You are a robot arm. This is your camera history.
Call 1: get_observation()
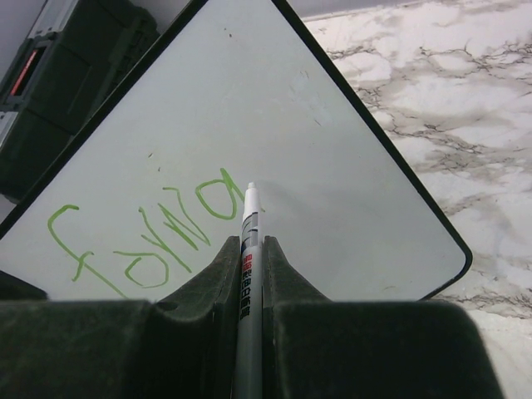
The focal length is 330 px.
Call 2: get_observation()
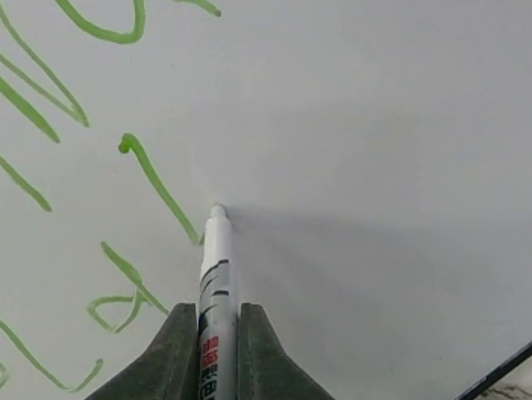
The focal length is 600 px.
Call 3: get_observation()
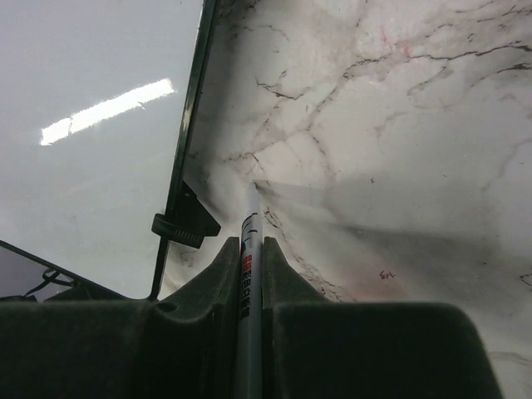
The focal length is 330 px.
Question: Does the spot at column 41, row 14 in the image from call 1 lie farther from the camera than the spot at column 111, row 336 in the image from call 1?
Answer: yes

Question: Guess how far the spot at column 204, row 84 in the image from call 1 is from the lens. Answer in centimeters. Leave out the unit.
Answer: 18.6

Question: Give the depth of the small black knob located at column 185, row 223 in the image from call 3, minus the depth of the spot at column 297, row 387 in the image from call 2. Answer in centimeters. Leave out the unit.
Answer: 10.3

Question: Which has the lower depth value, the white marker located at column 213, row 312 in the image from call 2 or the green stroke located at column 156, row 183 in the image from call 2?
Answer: white marker

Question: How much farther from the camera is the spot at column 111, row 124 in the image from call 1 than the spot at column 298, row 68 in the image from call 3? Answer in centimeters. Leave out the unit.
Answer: 4.5

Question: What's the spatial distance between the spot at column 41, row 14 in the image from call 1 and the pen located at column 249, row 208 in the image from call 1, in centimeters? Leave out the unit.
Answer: 69.8

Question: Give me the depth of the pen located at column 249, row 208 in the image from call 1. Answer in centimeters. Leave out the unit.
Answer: 16.3

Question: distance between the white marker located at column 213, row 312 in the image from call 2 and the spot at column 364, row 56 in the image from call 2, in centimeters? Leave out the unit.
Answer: 9.2

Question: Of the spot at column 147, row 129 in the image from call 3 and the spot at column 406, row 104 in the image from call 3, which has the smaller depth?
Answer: spot at column 406, row 104 in the image from call 3

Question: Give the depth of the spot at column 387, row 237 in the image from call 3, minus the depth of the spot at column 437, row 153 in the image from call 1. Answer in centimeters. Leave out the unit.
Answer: -23.3

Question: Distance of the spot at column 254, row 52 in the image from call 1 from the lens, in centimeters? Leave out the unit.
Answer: 18.1

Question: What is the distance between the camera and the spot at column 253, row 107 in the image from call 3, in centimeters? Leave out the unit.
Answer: 17.2

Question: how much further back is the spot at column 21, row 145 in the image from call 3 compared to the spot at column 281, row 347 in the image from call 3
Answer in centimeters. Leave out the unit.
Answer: 16.3

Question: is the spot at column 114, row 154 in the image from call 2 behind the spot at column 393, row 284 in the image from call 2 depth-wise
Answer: no

